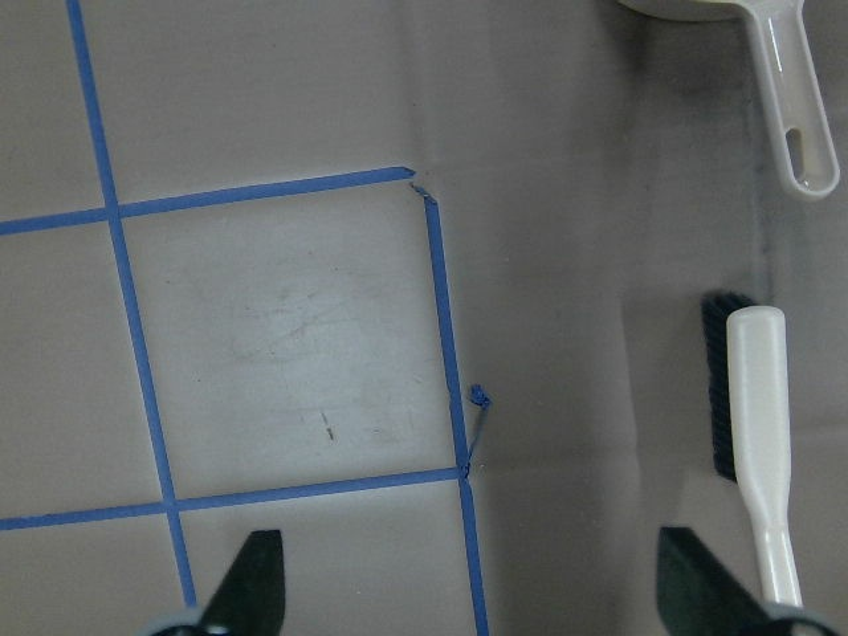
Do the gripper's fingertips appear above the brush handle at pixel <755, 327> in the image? Nope.
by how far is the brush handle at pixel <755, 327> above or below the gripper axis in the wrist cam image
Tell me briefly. Approximately 2.3cm up.
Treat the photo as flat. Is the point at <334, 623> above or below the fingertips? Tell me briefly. In the photo, the point at <334, 623> is below the fingertips.
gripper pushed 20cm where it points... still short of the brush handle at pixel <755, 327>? Yep
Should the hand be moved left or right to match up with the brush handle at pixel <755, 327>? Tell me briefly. Confirmed: right.
